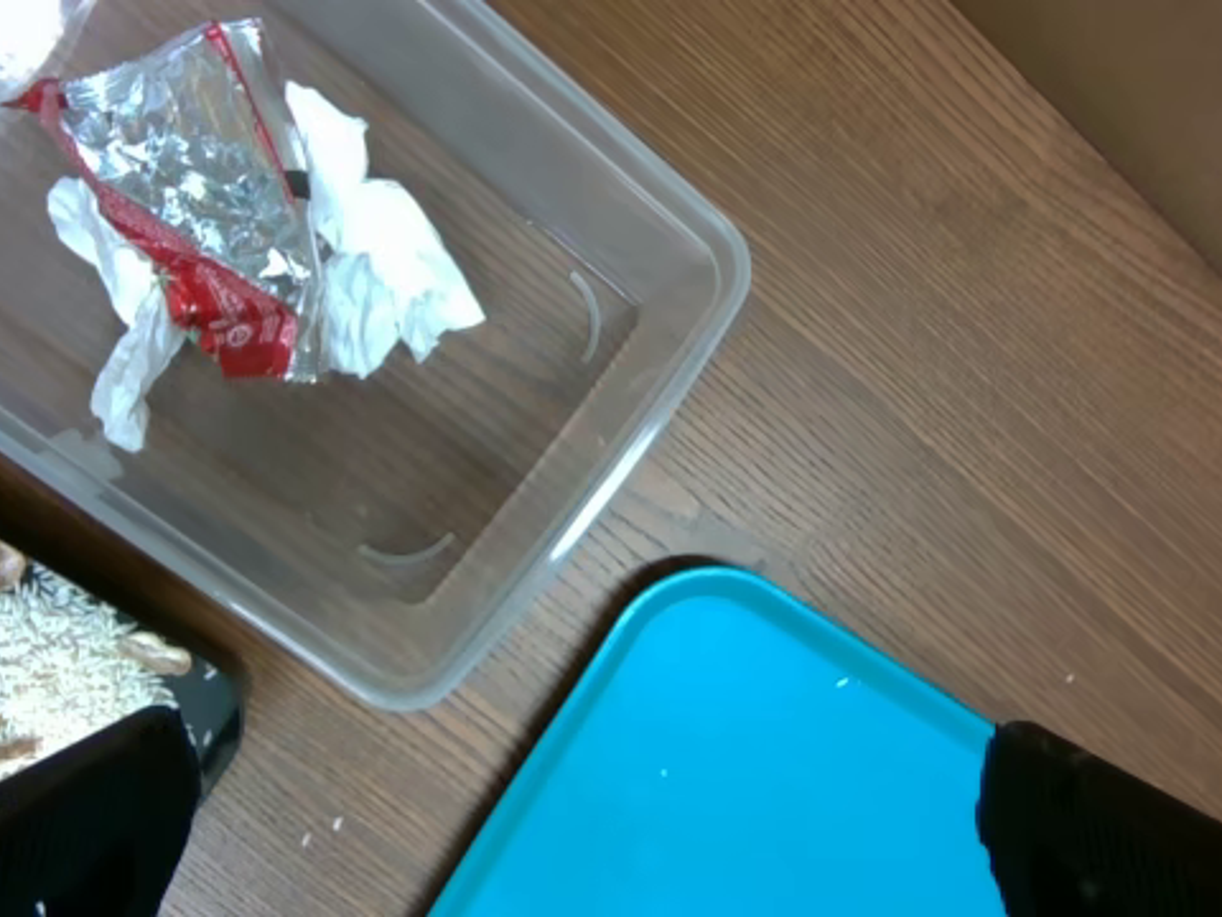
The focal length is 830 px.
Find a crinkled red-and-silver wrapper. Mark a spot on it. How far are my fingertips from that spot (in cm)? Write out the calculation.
Where the fingertips would meet: at (584, 753), depth ≈ 9.5 cm
Crinkled red-and-silver wrapper: at (166, 126), depth ≈ 27.0 cm
Ahead = object depth - fingertip depth = 27.0 - 9.5 = 17.5 cm
Right of the fingertips ≈ -13.9 cm
Down from the fingertips ≈ -14.4 cm
Total distance = sqrt(ahead^2 + right^2 + down^2) = sqrt(17.5^2 + (-13.9)^2 + (-14.4)^2) = 26.6 cm
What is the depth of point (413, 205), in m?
0.318
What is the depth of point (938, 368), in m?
0.382
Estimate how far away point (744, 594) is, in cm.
35.8
